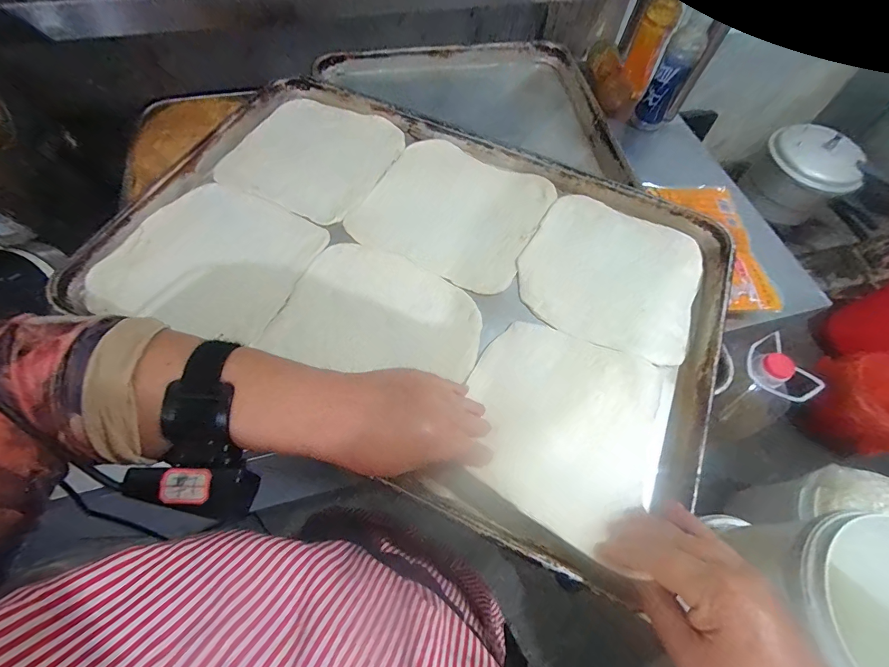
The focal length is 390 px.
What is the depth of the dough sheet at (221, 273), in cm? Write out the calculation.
Endpoints: (84, 303), (328, 235)
Actual span ≈ 26.9 cm
Span in the image = √((328 − 84)² + (303 − 235)²) = 253 px
Depth = focal length × actual span ÷ span in the image = 390 × 26.9 ÷ 253 = 41.5 cm
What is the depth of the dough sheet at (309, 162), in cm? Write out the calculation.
Endpoints: (214, 179), (405, 139)
Actual span ≈ 24.6 cm
Span in the image = √((405 − 214)² + (179 − 139)²) = 195 px
Depth = focal length × actual span ÷ span in the image = 390 × 24.6 ÷ 195 = 49.2 cm
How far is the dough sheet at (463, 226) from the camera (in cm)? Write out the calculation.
Endpoints: (352, 209), (513, 279)
Actual span ≈ 20.8 cm
Span in the image = √((513 − 352)² + (279 − 209)²) = 176 px
Depth = focal length × actual span ÷ span in the image = 390 × 20.8 ÷ 176 = 46.1 cm
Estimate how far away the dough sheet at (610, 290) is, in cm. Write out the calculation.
Endpoints: (518, 257), (691, 319)
Actual span ≈ 20.1 cm
Span in the image = √((691 − 518)² + (319 − 257)²) = 184 px
Depth = focal length × actual span ÷ span in the image = 390 × 20.1 ÷ 184 = 42.6 cm
